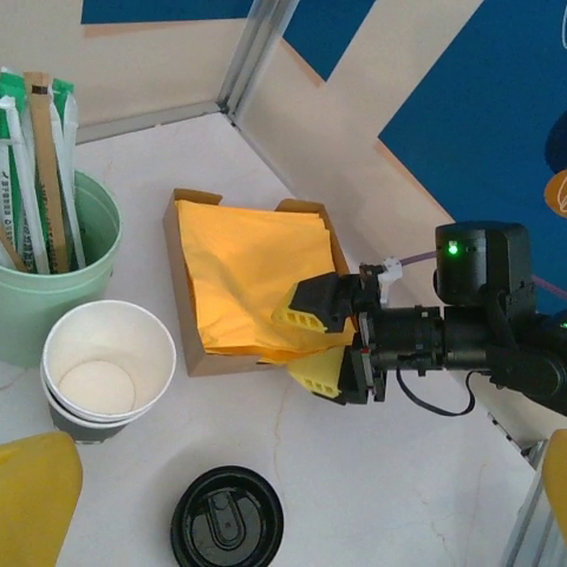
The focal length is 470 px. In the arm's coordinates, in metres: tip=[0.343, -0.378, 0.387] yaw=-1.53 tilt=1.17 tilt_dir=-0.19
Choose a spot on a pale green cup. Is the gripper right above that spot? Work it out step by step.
Pale green cup: at (14, 306)
Going straight down, the gripper lands: below the picture
Error right in the picture ≈ -0.106 m
Error up in the picture ≈ 0.158 m
Picture right, in the arm's axes = (cos(yaw), sin(yaw)) = (cos(-1.53), sin(-1.53)) = (0.041, -0.999)
Picture up, in the arm's axes = (-sin(yaw), cos(yaw)) = (0.999, 0.041)
Move = error right × picture right + error up × picture up = -0.106 × (0.041, -0.999) + 0.158 × (0.999, 0.041) = (0.153, 0.112) m
New position = tip + move = (0.343, -0.378) + (0.153, 0.112) = (0.496, -0.266) m
Distance to move = √(0.153² + 0.112²) = 0.190 m
Lined up (within 0.02 m)? 0.190 ≥ 0.02, so no
